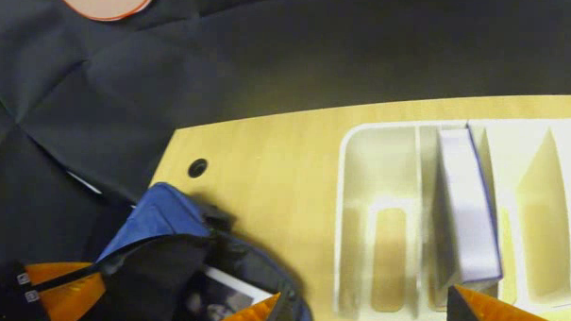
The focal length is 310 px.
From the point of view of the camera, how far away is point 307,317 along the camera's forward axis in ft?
1.255

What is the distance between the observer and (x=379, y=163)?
37.0 centimetres

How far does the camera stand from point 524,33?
1.034 ft

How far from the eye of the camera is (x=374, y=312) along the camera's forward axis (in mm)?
357

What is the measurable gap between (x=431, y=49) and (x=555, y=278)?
0.408m

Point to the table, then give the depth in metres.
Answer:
(278, 160), 0.588 metres

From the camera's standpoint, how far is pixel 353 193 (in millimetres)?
365

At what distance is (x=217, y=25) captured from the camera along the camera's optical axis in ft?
1.410

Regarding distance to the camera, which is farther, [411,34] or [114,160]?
[114,160]

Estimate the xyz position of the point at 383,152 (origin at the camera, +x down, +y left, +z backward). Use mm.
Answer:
(-11, -117, -350)

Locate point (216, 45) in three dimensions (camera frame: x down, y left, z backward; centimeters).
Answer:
(-21.7, 12.5, -47.5)

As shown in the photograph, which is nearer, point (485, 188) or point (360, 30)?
point (485, 188)

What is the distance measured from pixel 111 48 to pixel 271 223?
1.631 ft

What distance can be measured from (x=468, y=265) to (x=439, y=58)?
1.299ft

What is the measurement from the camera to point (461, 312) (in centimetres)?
10.3

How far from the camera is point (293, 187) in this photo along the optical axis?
0.540 metres

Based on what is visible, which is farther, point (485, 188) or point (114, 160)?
point (114, 160)

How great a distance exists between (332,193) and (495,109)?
37.1cm
